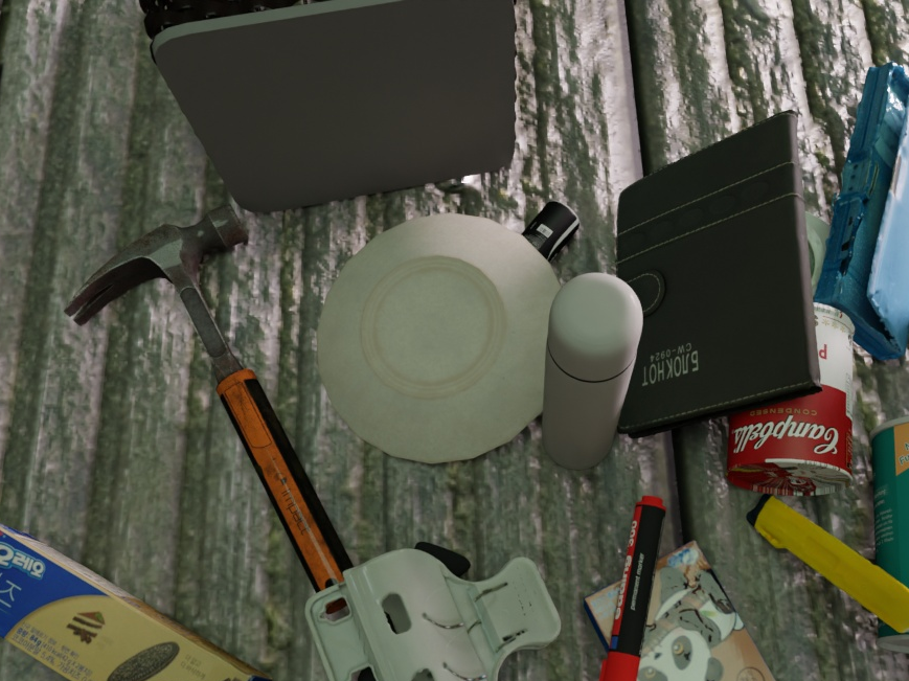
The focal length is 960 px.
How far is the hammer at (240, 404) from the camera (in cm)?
67.8
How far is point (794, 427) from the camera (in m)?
0.635
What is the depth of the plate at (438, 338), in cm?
69.3
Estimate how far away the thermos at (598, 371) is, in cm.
60.0
